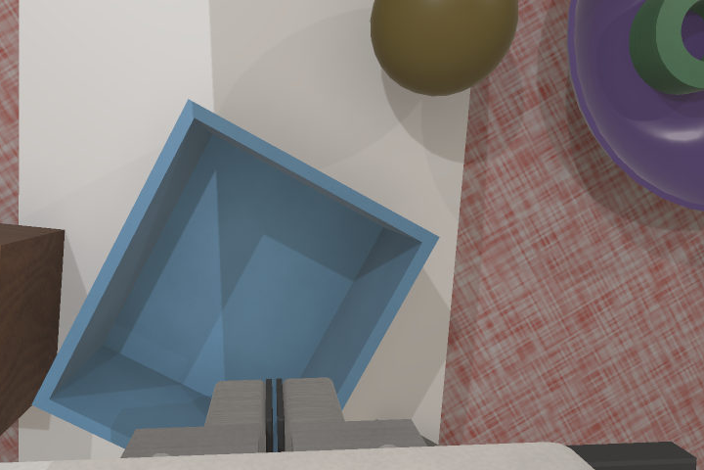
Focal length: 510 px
(1) left or right for the roll of tape at (666, 47)
Solution: right
(2) If the jaws kept going straight ahead, would they pass within 40 mm of the bin at (231, 285)?
Solution: yes
(3) What does the arm have to do, in the gripper's frame, to bring its fingertips to the ball at (442, 41)? No need to be exact.
Solution: right 72 mm, then up 113 mm, then forward 97 mm
